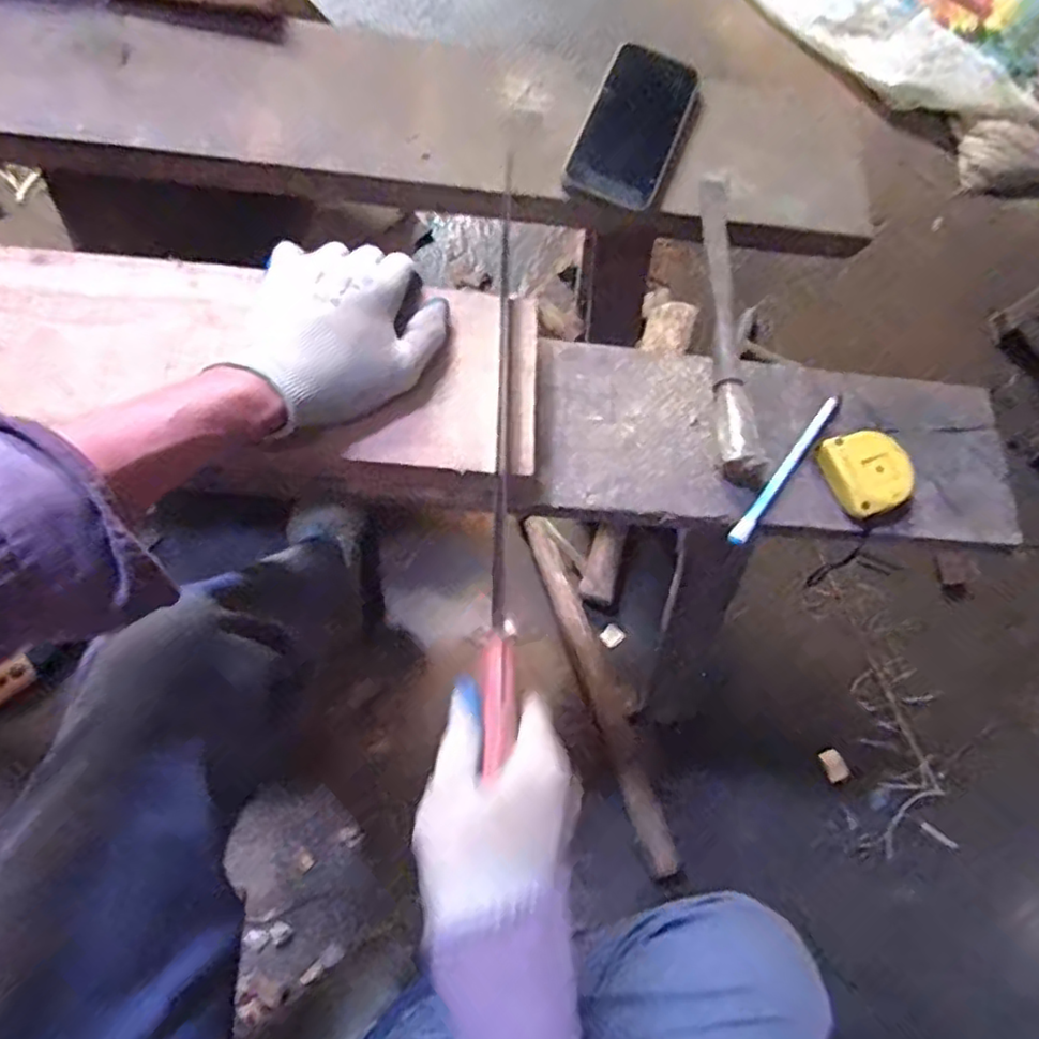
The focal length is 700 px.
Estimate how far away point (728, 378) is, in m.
0.51
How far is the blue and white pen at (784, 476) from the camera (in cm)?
49.7
